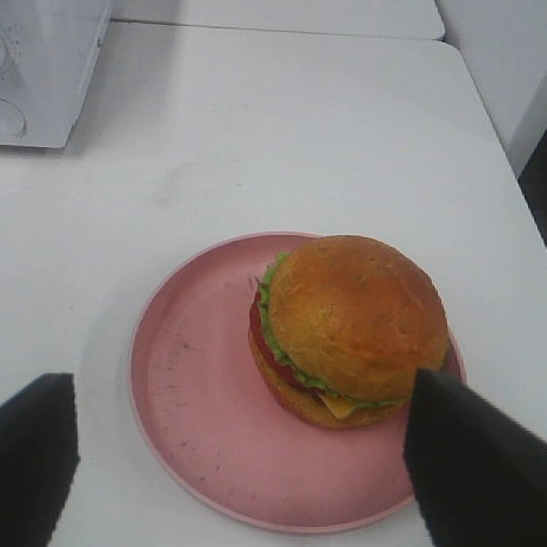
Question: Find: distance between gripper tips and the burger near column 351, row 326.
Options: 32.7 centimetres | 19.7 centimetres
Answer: 19.7 centimetres

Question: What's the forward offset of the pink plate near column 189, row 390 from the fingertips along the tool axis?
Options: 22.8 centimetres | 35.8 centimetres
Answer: 22.8 centimetres

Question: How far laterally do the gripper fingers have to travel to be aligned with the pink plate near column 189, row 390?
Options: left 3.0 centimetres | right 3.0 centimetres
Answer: left 3.0 centimetres

